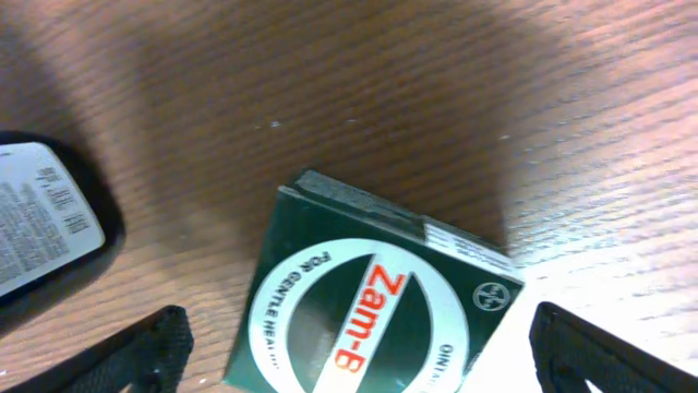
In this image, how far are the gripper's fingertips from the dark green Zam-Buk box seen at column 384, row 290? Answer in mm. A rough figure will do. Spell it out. Seventeen millimetres.
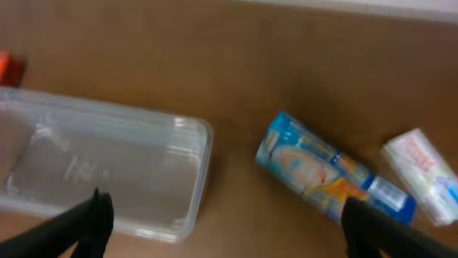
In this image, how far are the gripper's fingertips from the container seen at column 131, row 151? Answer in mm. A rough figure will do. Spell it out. Three hundred three millimetres.
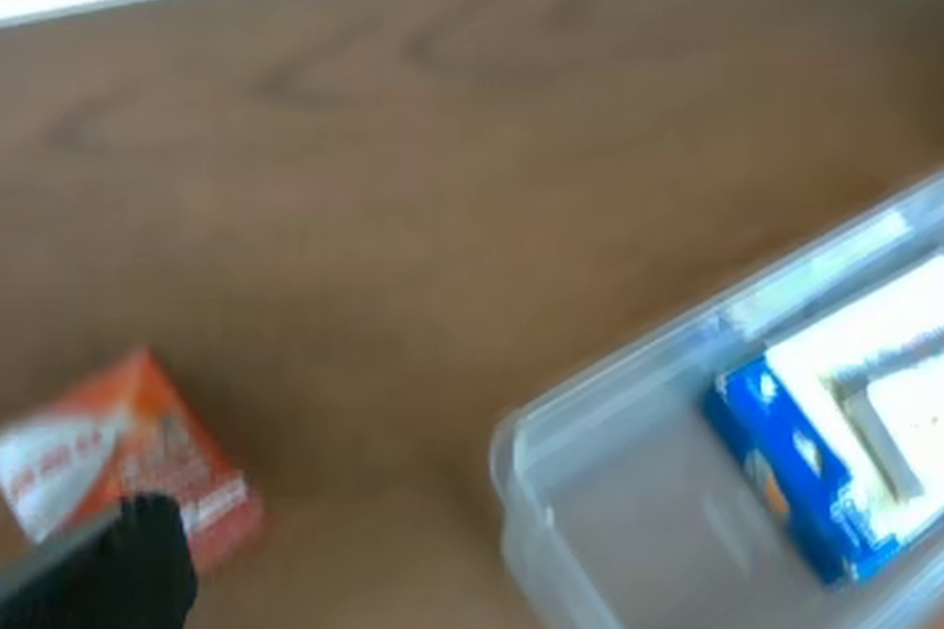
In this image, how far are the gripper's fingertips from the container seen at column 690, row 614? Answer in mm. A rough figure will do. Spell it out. Three hundred fourteen millimetres.
